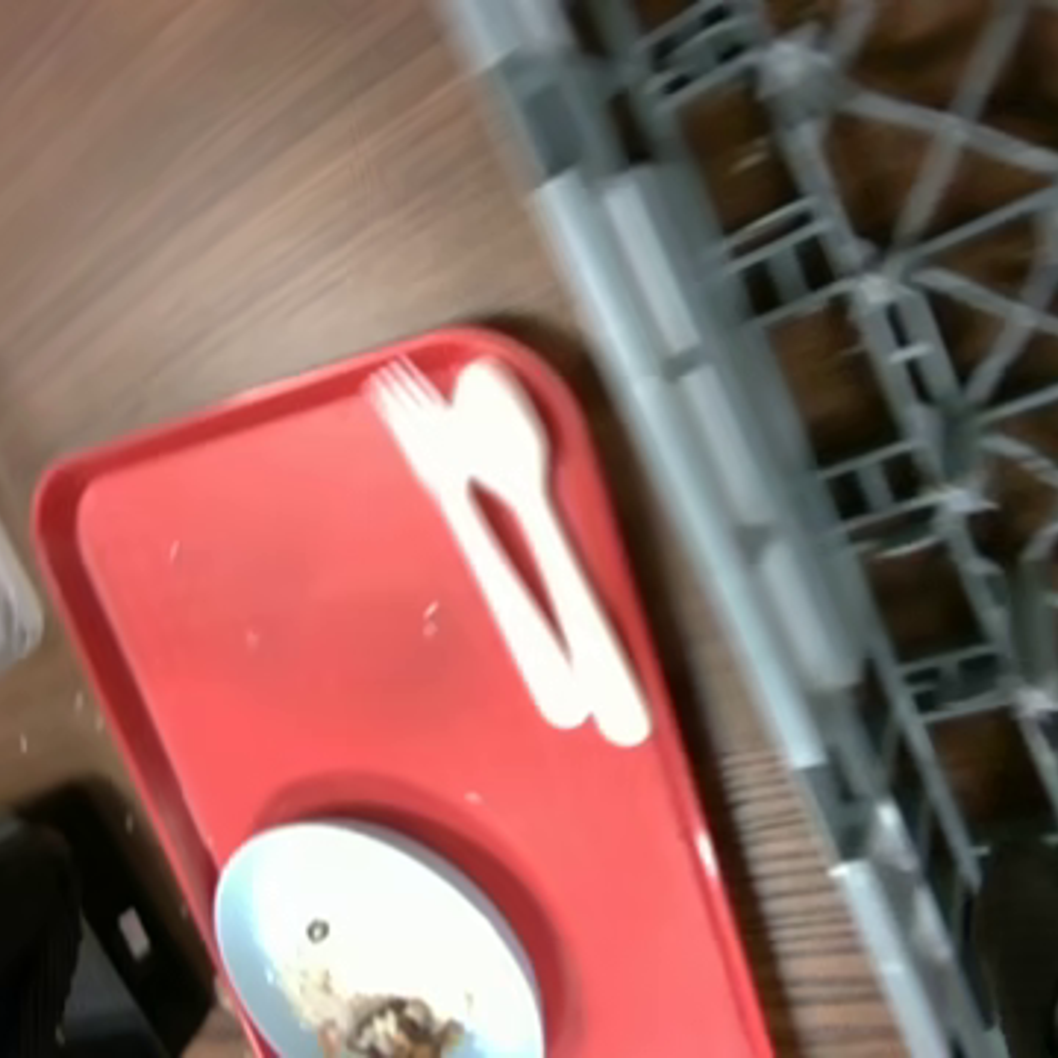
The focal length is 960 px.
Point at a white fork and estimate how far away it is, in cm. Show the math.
Location: (412, 409)
Edge pixels: (388, 365), (583, 721)
Span in the image = √((583 − 388)² + (721 − 365)²) = 406 px
Real span ≈ 15.8 cm
Depth = focal length × real span / span in the image = 960 × 15.8 / 406 = 37.4 cm
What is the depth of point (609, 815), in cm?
39.4
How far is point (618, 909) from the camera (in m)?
0.41
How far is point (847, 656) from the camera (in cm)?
27.9
